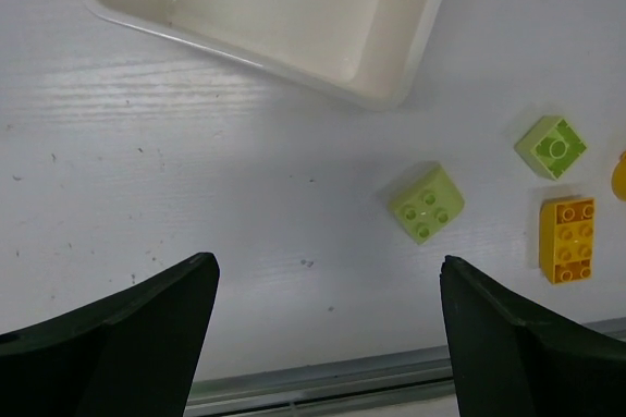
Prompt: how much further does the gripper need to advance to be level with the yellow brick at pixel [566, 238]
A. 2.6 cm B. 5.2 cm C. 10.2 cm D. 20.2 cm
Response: C.

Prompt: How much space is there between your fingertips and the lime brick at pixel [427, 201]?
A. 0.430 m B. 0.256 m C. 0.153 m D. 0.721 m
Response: C.

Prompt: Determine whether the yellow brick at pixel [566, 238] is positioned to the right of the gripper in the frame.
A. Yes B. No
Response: A.

